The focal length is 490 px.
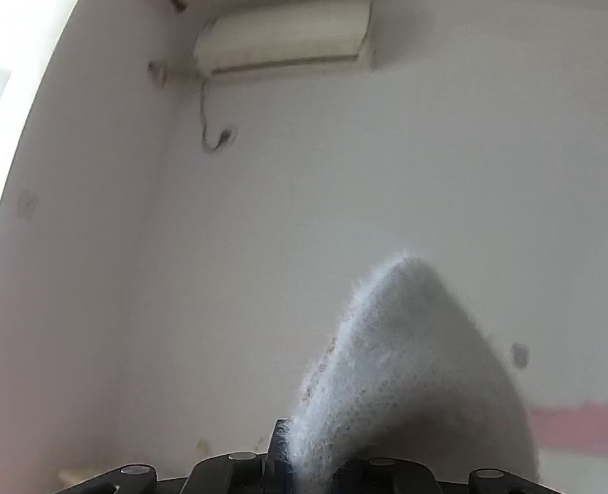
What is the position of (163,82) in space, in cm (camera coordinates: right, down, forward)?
(-63.1, -76.0, 208.6)

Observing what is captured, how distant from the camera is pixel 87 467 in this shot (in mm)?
1553

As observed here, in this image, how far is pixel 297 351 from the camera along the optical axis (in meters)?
1.637

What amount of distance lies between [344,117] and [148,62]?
35.38 inches

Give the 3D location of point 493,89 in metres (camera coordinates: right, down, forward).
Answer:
(0.688, -0.600, 1.661)

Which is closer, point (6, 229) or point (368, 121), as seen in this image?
point (6, 229)

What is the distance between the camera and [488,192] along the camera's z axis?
61.33 inches

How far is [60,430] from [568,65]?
90.05 inches

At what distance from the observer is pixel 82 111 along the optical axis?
1683 mm

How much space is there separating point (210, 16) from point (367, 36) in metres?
0.840

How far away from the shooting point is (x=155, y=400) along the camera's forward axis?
178.1 centimetres

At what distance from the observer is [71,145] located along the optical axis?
1647 millimetres

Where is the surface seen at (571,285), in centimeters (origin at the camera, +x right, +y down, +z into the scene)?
(82.5, 9.4, 136.2)

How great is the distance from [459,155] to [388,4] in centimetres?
83.6

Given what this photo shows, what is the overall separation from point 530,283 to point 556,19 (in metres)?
1.124

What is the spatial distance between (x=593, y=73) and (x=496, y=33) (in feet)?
1.354

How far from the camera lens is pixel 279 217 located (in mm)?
1824

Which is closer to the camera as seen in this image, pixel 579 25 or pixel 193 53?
pixel 579 25

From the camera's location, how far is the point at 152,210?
6.772 ft

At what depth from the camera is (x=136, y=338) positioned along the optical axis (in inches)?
74.68
